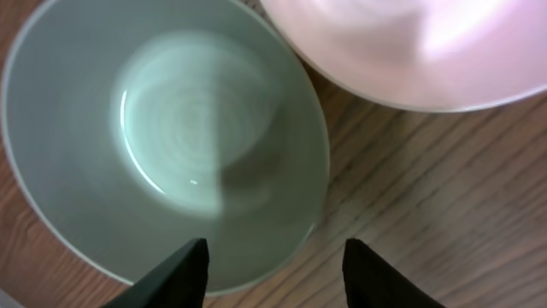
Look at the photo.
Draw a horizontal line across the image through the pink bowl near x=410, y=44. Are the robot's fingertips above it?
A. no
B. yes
A
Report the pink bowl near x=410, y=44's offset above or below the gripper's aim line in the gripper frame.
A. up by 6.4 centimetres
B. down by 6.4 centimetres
A
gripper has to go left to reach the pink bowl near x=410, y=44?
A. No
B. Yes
A
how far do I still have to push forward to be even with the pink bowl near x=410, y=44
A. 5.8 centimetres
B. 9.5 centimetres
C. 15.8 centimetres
A
